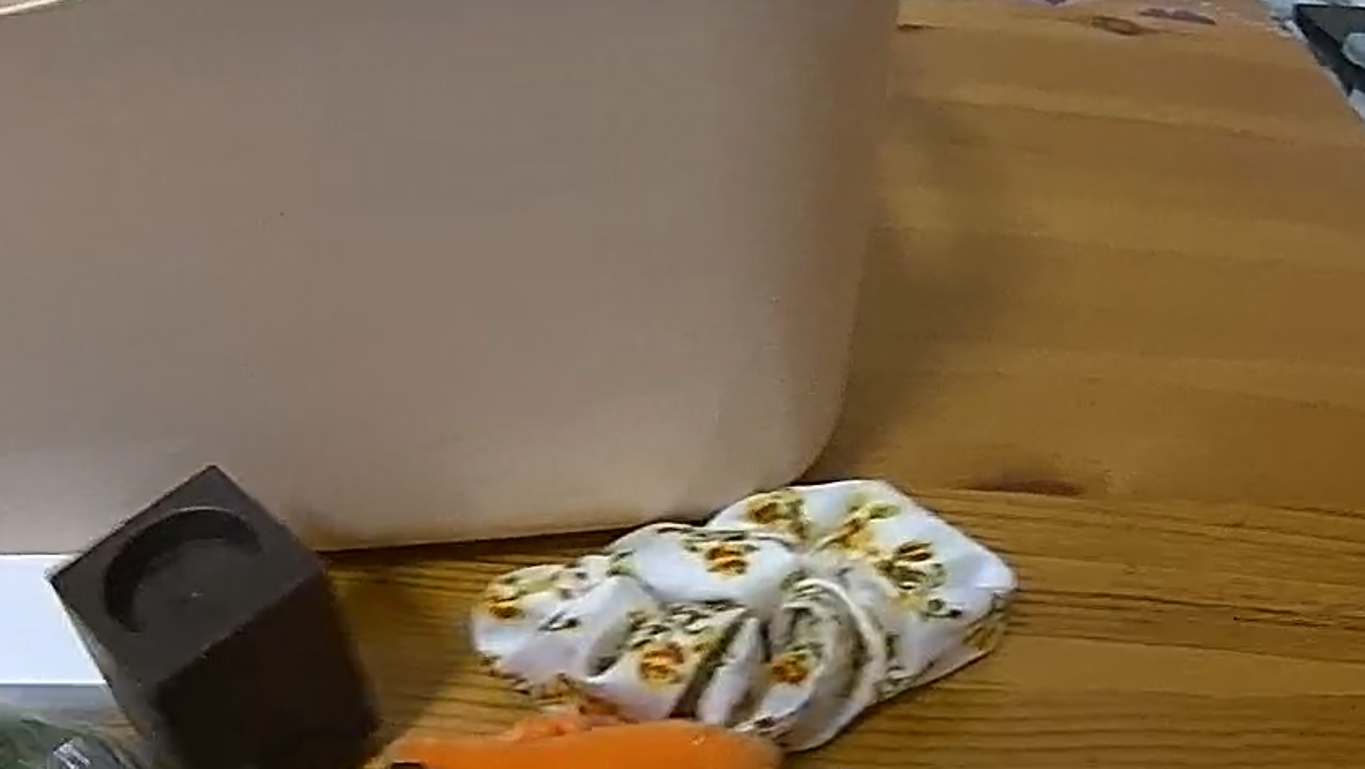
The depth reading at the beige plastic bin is 0.150m.
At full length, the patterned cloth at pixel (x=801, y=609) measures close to 0.079m.
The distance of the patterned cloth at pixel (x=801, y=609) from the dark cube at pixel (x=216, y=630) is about 0.086m.
